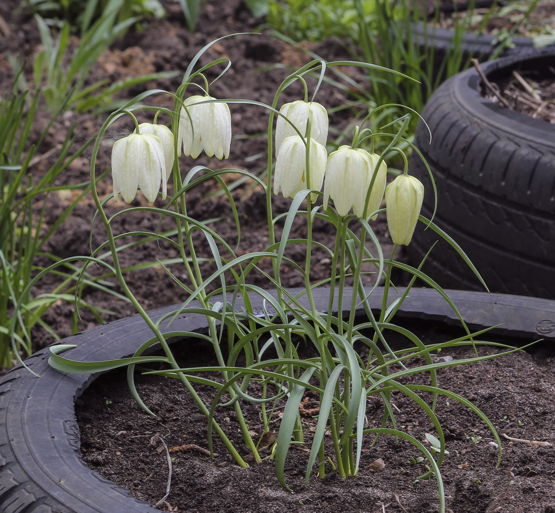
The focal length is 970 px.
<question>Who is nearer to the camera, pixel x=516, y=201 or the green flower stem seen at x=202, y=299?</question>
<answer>The green flower stem seen at x=202, y=299.</answer>
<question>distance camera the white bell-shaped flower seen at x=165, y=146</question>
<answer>~48.7 centimetres.</answer>
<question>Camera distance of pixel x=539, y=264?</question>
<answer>~77.1 centimetres.</answer>
